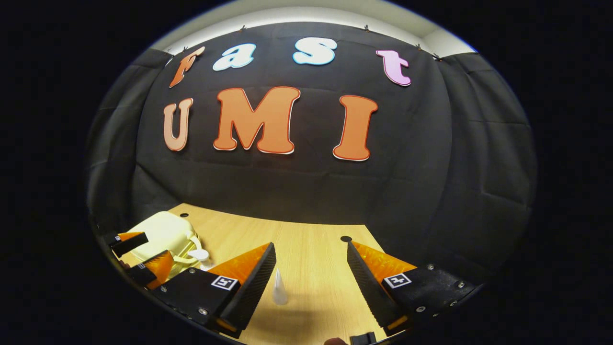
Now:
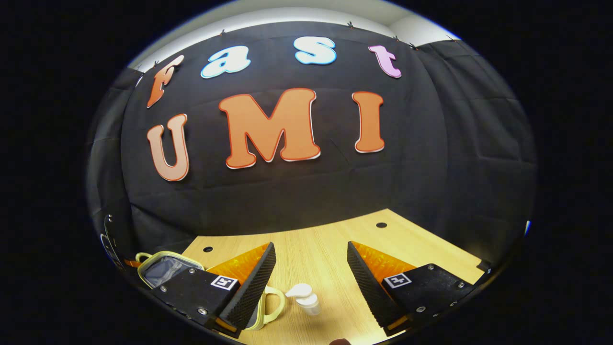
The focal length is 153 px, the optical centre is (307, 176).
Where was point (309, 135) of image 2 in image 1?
[285, 132]
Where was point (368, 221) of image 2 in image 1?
[336, 231]
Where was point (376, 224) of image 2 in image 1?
[341, 236]
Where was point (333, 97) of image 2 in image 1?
[320, 99]
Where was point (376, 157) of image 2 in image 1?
[357, 167]
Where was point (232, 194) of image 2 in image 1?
[213, 172]
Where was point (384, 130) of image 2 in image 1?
[372, 140]
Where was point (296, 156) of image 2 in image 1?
[270, 149]
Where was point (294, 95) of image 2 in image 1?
[279, 93]
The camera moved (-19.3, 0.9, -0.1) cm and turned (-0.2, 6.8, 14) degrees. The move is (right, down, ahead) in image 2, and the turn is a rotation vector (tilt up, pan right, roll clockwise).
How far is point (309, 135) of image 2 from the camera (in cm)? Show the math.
Match in image 1: (285, 132)
Lens distortion: too large to triangulate
Estimated depth ≈ 53.4 cm
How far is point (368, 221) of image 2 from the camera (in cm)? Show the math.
Match in image 1: (336, 231)
Lens distortion: too large to triangulate
Estimated depth ≈ 67.2 cm
